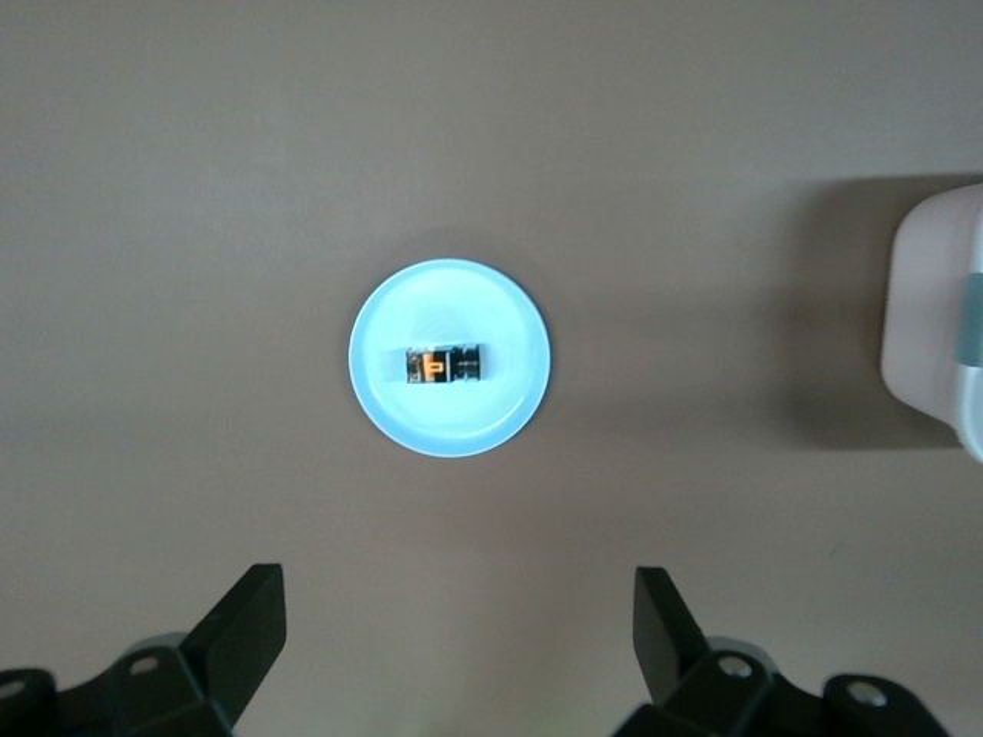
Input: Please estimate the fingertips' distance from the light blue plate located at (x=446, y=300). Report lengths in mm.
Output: Approximately 413 mm.
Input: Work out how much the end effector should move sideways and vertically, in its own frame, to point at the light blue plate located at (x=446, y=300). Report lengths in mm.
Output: 37 mm left, then 97 mm up.
